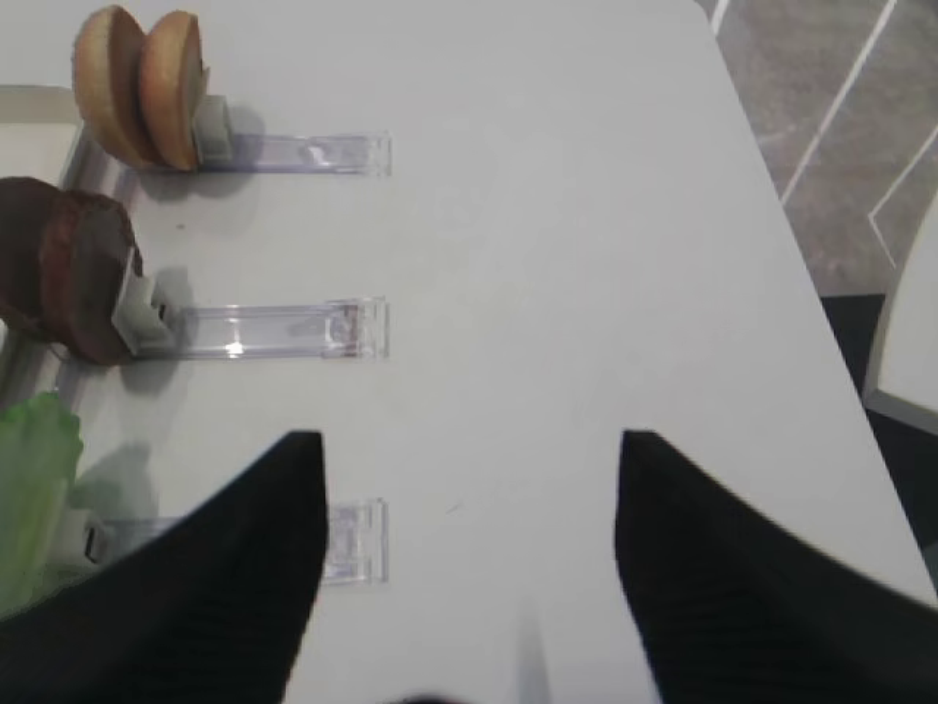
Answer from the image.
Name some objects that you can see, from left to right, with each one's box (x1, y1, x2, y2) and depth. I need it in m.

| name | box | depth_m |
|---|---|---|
| white tray | [0, 85, 88, 408] | 0.497 |
| green lettuce leaf | [0, 393, 84, 616] | 0.296 |
| brown burger patty | [0, 177, 62, 339] | 0.373 |
| brown burger patty | [40, 191, 135, 365] | 0.346 |
| brown bread bun | [73, 6, 163, 167] | 0.409 |
| clear plastic rail | [104, 499, 388, 585] | 0.351 |
| clear plastic rail | [135, 298, 388, 359] | 0.424 |
| brown bread bun | [139, 10, 204, 170] | 0.413 |
| clear plastic rail | [192, 95, 391, 176] | 0.479 |

